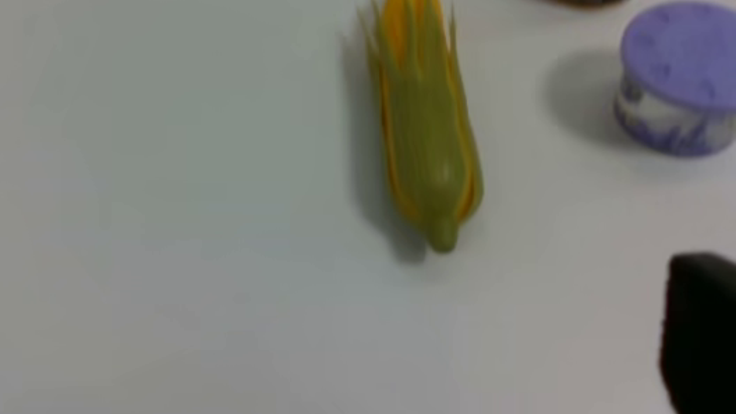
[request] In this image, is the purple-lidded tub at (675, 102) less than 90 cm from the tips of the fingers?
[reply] yes
